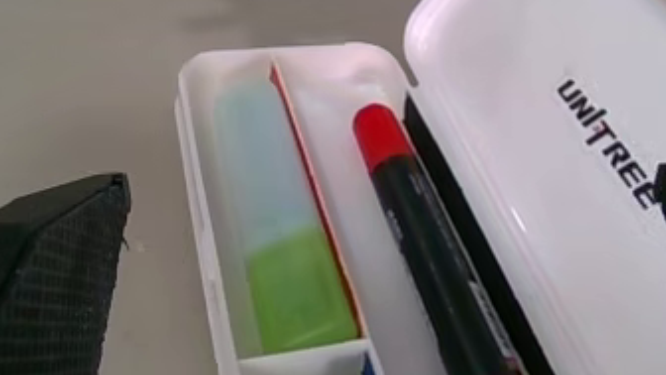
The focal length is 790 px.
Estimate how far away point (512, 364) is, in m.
0.21
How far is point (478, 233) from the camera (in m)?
0.26
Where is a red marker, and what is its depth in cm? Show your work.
Pixel: (433, 266)
Edge pixels: (412, 277), (466, 255)
Size in the image = √((466 − 412)² + (277 − 255)²) = 58 px
True size ≈ 1.8 cm
Depth = focal length × true size / size in the image = 790 × 1.8 / 58 = 24.5 cm
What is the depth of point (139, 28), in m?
0.35
